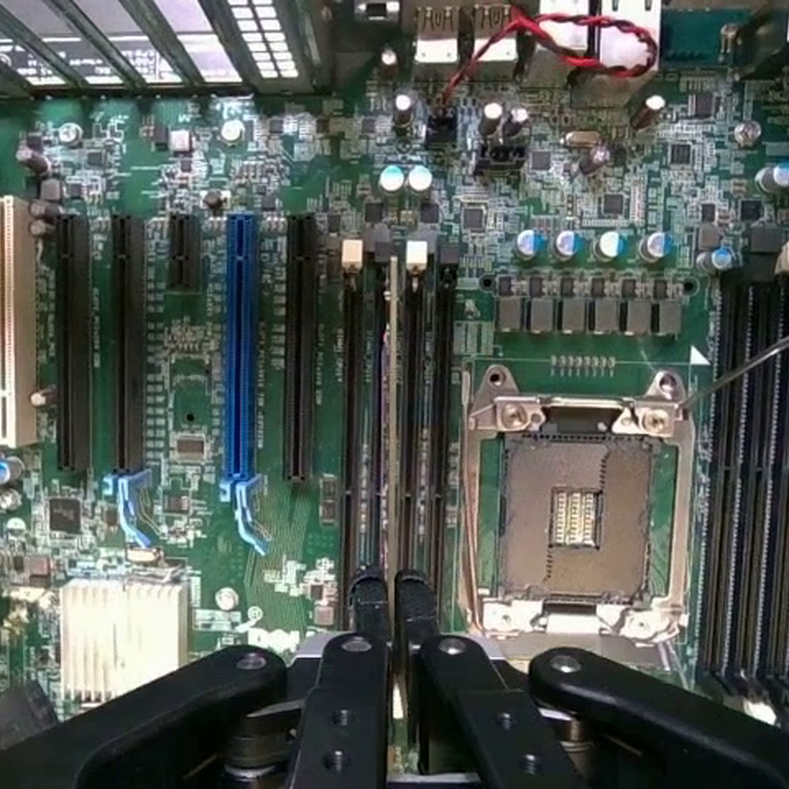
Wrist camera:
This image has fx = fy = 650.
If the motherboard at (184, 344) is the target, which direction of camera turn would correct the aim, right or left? Left
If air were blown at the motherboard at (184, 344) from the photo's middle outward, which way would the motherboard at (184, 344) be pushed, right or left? Left
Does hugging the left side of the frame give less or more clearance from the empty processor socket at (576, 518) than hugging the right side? More
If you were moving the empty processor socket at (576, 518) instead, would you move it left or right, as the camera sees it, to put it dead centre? Left
